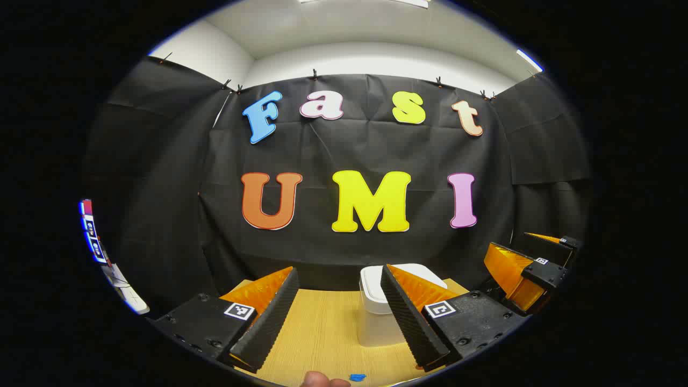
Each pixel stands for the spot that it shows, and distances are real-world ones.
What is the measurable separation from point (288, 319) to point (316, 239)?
366mm

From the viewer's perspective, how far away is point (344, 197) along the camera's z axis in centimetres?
66.1

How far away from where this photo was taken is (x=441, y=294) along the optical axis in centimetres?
7.8

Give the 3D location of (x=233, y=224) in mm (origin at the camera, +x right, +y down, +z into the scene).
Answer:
(-500, 151, 642)

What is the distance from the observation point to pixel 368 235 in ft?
2.108

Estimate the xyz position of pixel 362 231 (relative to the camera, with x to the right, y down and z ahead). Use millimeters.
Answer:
(73, 163, 644)

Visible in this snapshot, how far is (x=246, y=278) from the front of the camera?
24.27 inches

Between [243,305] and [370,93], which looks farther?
[370,93]

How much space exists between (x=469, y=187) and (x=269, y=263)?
0.946 metres

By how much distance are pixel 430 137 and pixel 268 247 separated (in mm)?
914

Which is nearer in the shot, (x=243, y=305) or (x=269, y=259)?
(x=243, y=305)

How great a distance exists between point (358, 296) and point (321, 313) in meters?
0.184

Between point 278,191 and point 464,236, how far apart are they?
0.857 m

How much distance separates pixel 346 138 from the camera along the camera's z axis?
70.4 centimetres

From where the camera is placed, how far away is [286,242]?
0.637m

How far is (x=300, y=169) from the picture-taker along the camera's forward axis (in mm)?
694

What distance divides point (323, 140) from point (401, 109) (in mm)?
428

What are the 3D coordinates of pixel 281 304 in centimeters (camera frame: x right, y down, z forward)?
(-4.1, 8.3, 8.6)

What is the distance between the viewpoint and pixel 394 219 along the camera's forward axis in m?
0.649

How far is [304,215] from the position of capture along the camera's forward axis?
0.656m
